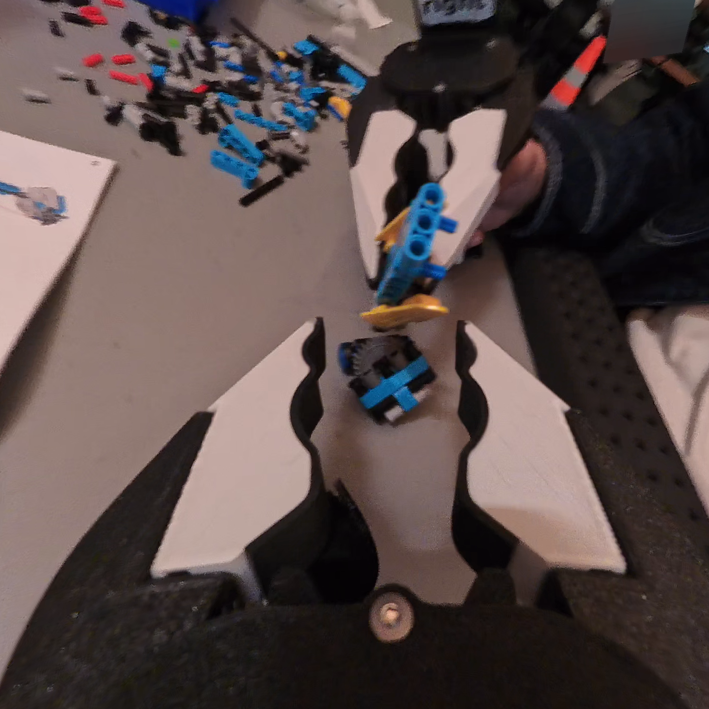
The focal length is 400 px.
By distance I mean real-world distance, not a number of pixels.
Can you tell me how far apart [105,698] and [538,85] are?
4.599m

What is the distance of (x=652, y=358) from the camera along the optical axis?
0.362 m

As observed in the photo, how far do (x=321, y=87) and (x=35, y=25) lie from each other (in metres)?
0.209

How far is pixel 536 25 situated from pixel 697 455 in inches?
195.86

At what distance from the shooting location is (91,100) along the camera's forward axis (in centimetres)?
27.9

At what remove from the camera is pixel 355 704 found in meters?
0.044

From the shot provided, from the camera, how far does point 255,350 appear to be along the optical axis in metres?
0.213

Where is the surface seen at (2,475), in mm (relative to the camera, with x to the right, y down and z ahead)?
(-122, 42, 152)

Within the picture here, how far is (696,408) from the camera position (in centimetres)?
31.5

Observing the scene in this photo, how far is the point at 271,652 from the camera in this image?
0.049 m

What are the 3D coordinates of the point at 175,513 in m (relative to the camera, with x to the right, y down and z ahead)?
(-0.031, 0.028, 0.072)

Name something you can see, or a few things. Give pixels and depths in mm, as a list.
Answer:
- grey counter [170, 298]: 214 mm

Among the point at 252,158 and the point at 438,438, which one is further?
the point at 252,158

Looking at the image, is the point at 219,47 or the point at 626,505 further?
the point at 219,47

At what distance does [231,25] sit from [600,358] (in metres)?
0.463

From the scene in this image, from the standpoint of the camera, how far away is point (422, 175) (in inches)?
9.08

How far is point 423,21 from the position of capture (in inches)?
8.47

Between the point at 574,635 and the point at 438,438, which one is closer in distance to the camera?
the point at 574,635
